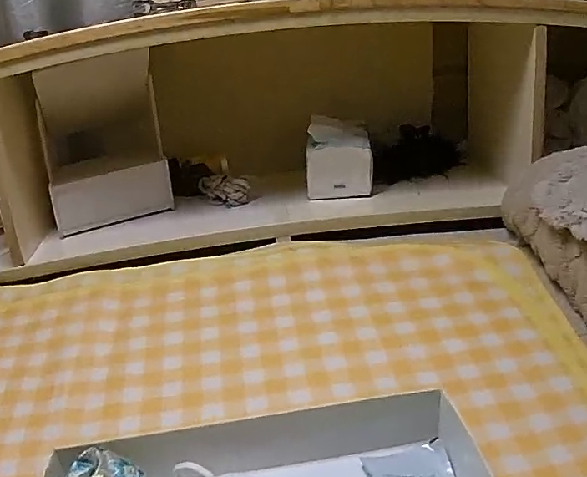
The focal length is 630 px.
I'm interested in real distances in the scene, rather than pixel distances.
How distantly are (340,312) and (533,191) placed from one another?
256 millimetres

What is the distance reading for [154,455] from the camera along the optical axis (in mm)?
448

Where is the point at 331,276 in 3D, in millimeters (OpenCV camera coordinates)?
(43, 43, 703)

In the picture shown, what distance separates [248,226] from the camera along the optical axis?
2.634 ft

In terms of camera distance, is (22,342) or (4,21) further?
(4,21)

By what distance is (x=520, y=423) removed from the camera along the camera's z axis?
0.477 metres

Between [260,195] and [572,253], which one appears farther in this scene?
[260,195]

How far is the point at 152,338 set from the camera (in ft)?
2.075

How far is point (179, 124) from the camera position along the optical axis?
0.957 meters

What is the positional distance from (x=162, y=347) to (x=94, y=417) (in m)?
0.109

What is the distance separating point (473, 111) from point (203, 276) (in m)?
0.523

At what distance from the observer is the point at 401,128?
978mm

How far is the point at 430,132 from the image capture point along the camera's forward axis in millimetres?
971

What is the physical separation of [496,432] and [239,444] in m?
0.209

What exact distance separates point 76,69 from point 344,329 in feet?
1.612

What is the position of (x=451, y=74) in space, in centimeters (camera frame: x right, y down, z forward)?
(25.0, -27.4, 97.4)

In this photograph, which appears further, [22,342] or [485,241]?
[485,241]

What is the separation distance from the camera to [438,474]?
1.414 ft

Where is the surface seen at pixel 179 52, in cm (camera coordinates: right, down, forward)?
(-17.6, -28.8, 91.3)

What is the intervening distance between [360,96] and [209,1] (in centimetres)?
31.6

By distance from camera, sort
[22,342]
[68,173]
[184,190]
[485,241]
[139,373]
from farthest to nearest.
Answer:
1. [184,190]
2. [68,173]
3. [485,241]
4. [22,342]
5. [139,373]

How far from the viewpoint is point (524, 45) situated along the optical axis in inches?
29.65

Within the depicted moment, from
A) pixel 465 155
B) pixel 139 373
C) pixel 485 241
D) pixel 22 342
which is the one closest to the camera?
pixel 139 373
